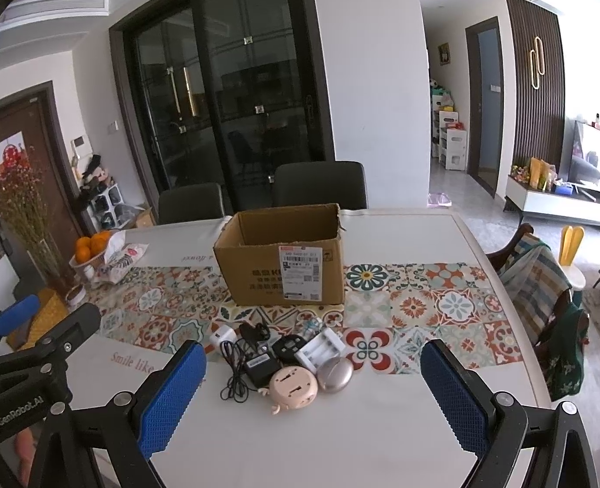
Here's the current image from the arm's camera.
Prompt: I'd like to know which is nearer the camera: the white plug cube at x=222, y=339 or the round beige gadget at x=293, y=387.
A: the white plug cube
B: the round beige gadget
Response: B

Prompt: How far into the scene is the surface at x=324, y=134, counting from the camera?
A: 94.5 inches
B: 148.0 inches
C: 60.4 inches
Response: C

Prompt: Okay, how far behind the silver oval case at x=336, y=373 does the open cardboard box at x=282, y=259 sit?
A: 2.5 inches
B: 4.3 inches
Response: B

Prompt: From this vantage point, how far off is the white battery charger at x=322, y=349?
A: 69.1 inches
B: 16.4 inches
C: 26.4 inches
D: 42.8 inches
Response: B

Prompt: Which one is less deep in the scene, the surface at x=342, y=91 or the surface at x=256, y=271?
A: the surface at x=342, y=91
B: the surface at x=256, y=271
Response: B

